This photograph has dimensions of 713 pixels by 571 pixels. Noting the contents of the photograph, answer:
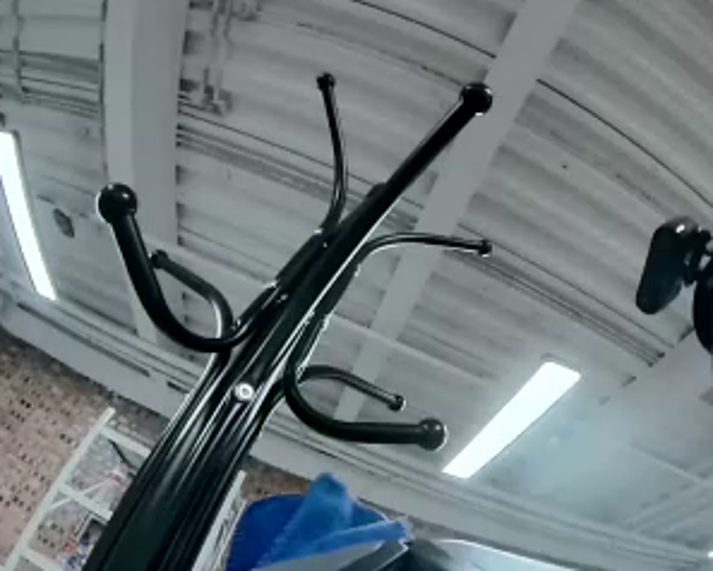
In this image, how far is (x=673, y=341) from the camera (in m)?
1.672

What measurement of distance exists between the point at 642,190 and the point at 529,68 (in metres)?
0.822

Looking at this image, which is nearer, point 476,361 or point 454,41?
point 454,41

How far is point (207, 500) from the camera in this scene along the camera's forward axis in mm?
159

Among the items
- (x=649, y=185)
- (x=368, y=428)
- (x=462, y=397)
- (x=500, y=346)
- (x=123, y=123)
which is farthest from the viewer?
(x=462, y=397)

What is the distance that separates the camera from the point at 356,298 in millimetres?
2282

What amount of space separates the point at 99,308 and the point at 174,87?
88.56 inches

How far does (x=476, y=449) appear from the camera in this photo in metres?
1.806

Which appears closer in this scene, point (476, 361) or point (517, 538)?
point (476, 361)

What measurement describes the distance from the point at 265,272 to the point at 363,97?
4.095ft

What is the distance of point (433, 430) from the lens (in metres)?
0.214

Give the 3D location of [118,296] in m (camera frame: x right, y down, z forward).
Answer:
(-2.038, 0.025, 2.889)

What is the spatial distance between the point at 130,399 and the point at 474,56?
333.1cm

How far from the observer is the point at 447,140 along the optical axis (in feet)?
0.743

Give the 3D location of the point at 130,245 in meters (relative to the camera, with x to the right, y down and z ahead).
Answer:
(-0.118, -0.024, 0.180)

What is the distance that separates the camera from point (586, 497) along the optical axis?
2.669 meters

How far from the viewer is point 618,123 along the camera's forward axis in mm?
1309

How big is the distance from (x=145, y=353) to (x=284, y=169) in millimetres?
1887

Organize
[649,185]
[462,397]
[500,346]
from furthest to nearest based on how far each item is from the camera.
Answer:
[462,397], [500,346], [649,185]

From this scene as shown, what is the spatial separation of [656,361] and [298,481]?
2.777 m

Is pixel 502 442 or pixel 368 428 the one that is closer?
pixel 368 428

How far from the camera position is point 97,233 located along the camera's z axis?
2.550m

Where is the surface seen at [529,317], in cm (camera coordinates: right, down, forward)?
(99.9, 16.5, 194.3)
